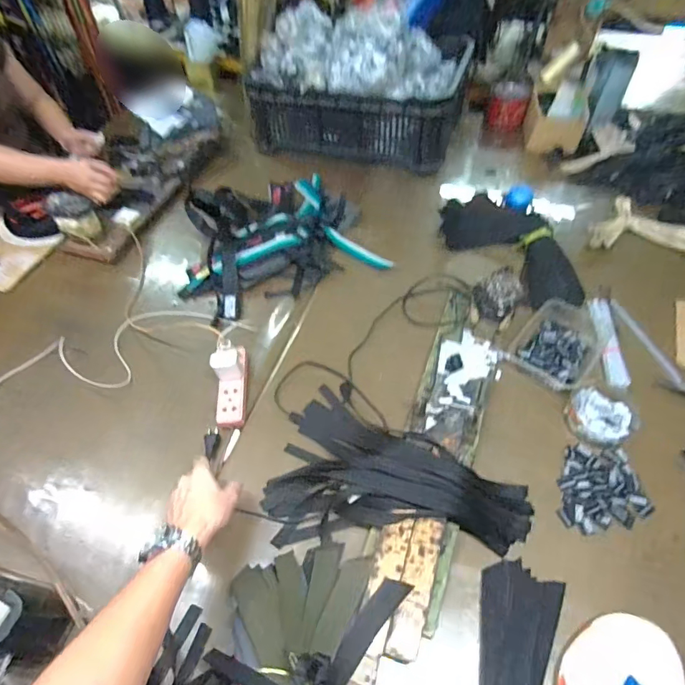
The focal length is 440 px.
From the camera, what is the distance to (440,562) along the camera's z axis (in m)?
0.577

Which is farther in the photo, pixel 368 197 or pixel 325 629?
pixel 368 197

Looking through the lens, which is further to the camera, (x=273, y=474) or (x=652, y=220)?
(x=652, y=220)

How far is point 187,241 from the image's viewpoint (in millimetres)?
1001

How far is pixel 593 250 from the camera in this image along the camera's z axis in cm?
93.6

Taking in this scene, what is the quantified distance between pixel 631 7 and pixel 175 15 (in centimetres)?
146.8

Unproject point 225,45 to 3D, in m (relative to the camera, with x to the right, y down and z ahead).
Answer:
(-0.391, -0.984, 1.452)

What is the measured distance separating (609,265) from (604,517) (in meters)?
0.516

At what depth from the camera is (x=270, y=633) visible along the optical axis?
48.6 centimetres

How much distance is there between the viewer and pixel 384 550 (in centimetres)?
55.8

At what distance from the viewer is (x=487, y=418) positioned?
2.345ft

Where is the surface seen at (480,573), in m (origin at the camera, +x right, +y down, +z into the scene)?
(0.177, 0.300, 0.588)

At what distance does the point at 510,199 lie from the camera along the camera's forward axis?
1043 mm

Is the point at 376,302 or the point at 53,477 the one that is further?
the point at 376,302

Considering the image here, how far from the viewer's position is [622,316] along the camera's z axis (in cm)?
83.7

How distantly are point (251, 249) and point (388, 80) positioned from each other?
506 millimetres

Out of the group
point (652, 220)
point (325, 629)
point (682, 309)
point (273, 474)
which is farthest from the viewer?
point (652, 220)

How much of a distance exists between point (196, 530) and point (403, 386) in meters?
0.412

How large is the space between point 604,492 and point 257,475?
49.3 centimetres

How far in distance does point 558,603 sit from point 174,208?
1.058 metres

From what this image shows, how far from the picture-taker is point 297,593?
53.4 centimetres

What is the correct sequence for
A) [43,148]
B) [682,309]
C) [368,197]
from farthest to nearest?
[43,148], [368,197], [682,309]

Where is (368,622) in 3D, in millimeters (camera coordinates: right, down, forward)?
(29, 324, 517)
